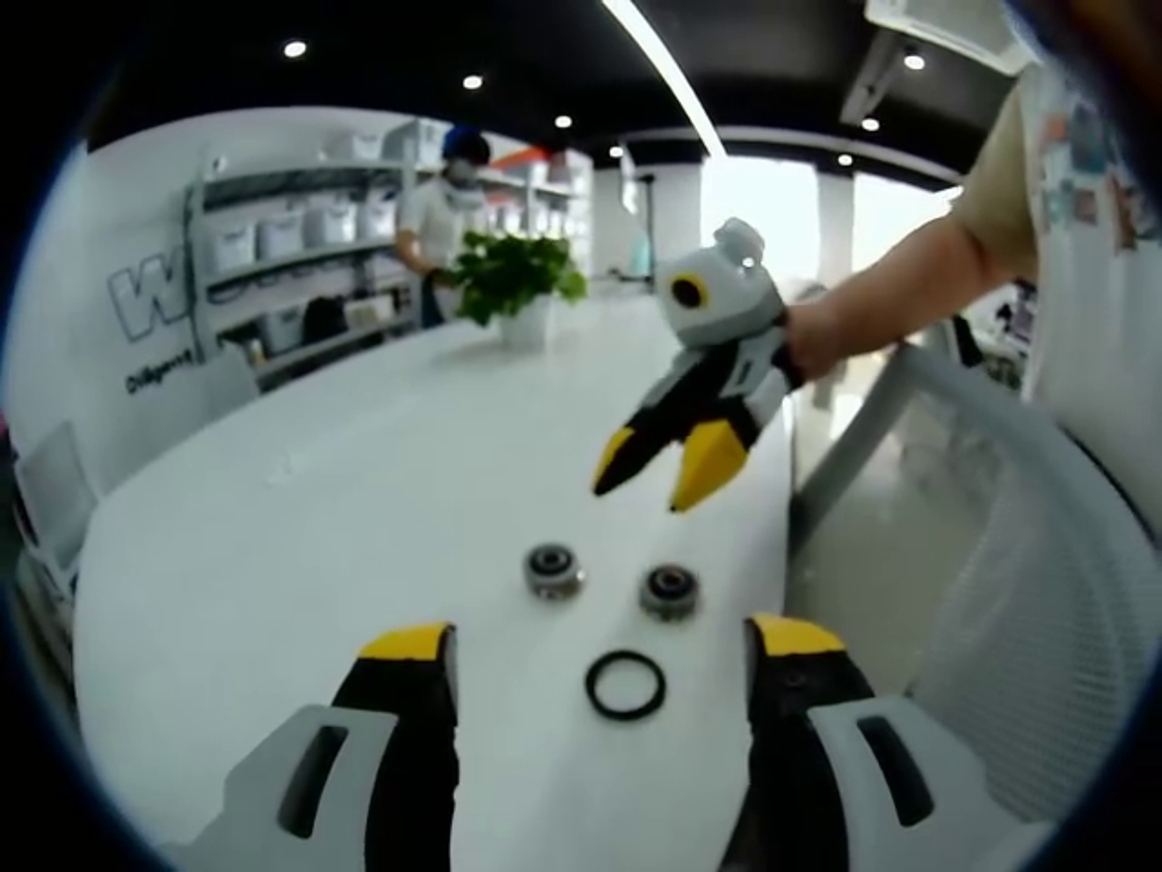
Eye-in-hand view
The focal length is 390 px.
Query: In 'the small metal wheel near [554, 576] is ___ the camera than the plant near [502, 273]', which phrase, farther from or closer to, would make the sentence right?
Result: closer to
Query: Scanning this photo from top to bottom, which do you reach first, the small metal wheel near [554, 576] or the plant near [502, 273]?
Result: the plant
